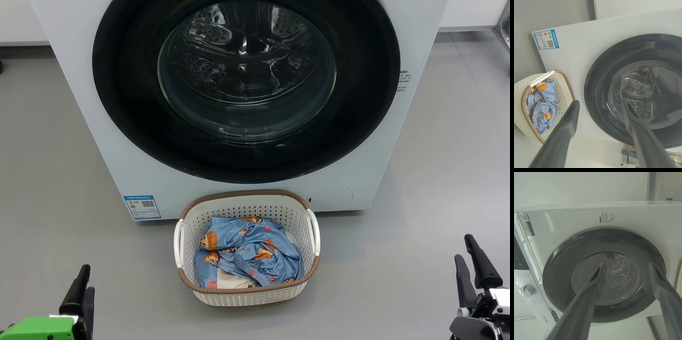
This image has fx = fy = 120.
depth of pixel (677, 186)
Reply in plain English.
Its depth is about 58.8 cm.

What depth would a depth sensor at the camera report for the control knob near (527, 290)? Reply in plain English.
It's about 49.4 cm away.

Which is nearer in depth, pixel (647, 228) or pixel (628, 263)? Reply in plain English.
Pixel (647, 228) is closer.

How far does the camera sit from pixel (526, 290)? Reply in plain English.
49.5 cm, roughly.

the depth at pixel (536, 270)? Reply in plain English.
46.6 cm.

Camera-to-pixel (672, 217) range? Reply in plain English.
It's roughly 36.7 cm from the lens.

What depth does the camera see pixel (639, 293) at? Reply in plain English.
Roughly 49.1 cm.

